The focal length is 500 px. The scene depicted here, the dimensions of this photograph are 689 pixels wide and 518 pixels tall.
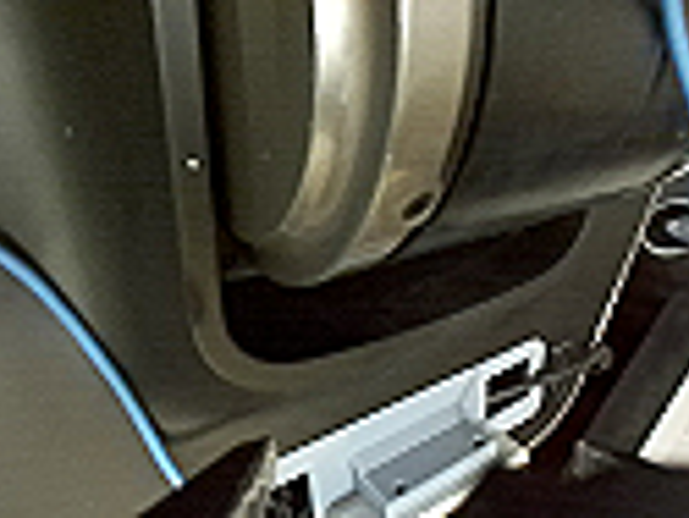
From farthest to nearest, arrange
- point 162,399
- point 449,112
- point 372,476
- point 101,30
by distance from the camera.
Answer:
point 372,476
point 162,399
point 101,30
point 449,112

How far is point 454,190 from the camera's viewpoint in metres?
0.11

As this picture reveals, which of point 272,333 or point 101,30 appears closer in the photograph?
point 101,30

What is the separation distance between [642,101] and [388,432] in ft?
0.56

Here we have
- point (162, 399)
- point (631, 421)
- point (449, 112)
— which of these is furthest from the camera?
point (631, 421)

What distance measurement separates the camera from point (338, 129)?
0.10 metres

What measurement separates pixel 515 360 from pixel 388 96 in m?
0.23

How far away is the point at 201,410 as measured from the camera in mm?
168

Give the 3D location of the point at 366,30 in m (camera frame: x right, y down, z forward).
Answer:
(0.004, -0.040, 0.087)

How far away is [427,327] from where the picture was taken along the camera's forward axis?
0.653 feet

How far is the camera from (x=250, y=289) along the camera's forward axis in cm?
20.3

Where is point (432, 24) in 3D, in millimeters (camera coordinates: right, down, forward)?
(15, -41, 87)

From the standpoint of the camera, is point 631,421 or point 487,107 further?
point 631,421

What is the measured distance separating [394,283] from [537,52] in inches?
5.43

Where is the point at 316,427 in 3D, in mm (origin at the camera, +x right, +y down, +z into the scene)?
(-12, 71, 207)

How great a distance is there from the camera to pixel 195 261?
0.430 ft

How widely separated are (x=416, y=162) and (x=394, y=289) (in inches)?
5.02

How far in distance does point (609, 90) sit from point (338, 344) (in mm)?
114

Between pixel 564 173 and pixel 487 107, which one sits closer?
pixel 487 107

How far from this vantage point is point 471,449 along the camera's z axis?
24.1 cm

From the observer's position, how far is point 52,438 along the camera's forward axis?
14.7cm

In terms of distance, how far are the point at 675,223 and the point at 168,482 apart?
3.699ft

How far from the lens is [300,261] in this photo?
12.0cm
